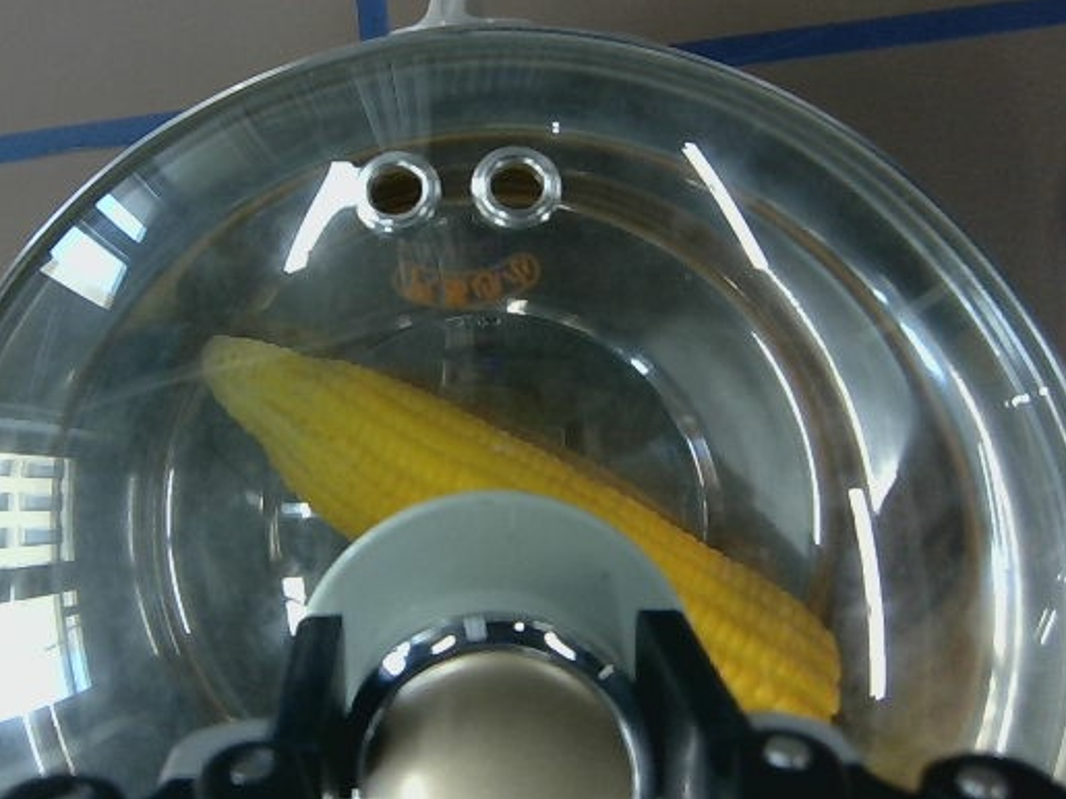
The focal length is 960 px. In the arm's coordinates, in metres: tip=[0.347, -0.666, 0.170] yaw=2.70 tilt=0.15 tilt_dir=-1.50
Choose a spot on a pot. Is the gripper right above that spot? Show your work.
Pot: at (607, 241)
Where the gripper would land: (489, 665)
Error right in the picture: about 0.032 m
Error up in the picture: about 0.079 m
Picture right, in the arm's axes = (cos(yaw), sin(yaw)) = (cos(2.70), sin(2.70)) = (-0.904, 0.427)
Picture up, in the arm's axes = (-sin(yaw), cos(yaw)) = (-0.427, -0.904)
Move = error right * picture right + error up * picture up = 0.032 * (-0.904, 0.427) + 0.079 * (-0.427, -0.904) = (-0.063, -0.058) m
Goal = tip + move = (0.347, -0.666) + (-0.063, -0.058) = (0.284, -0.724) m
Length of the move = sqrt((-0.063)^2 + (-0.058)^2) = 0.086 m
Lined up (within 0.02 m)? 0.086 >= 0.02, so no
